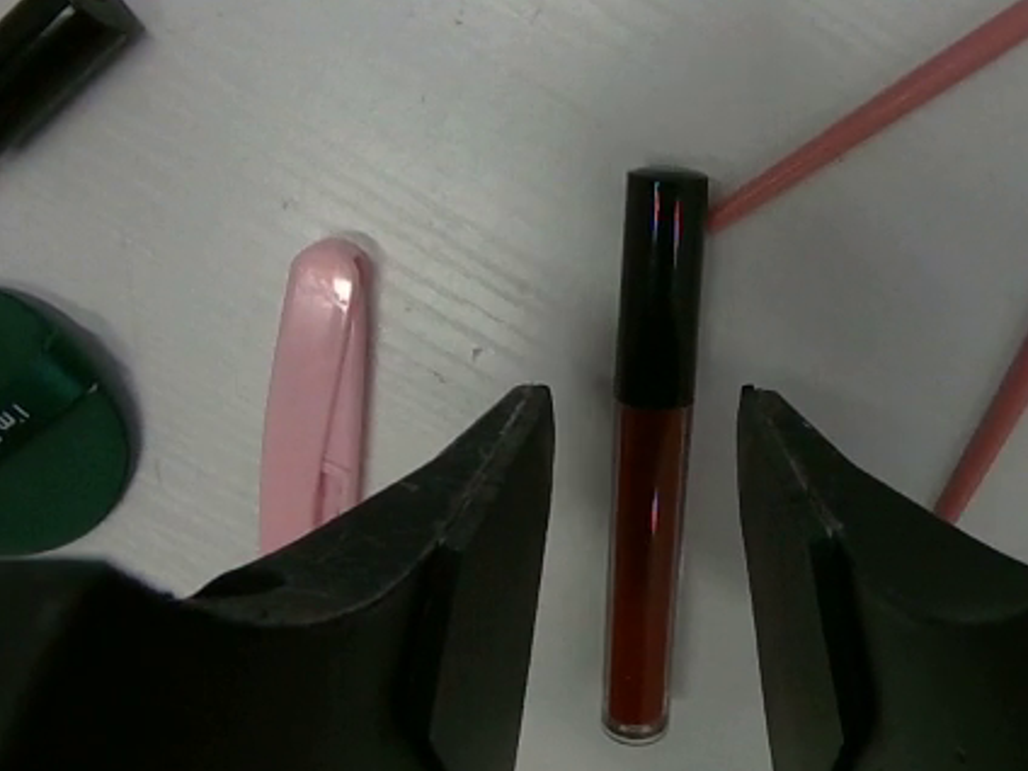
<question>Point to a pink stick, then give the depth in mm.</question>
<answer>(316, 389), 165 mm</answer>
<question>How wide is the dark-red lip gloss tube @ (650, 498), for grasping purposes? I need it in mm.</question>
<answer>12</answer>
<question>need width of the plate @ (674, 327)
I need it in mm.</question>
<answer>not in frame</answer>
